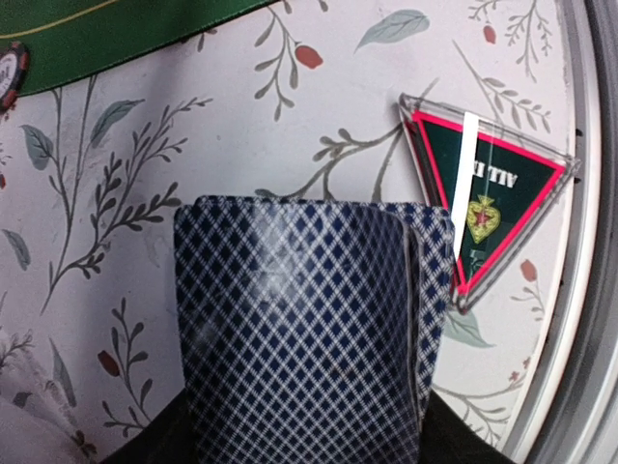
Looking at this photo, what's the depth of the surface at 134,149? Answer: 10.3 cm
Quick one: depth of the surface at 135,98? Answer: 10.3 cm
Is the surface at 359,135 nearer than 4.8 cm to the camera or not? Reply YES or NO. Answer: NO
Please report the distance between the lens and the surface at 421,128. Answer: 9.4 cm
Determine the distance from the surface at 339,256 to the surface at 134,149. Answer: 8.4 cm
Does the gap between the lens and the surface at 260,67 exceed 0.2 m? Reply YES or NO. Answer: NO
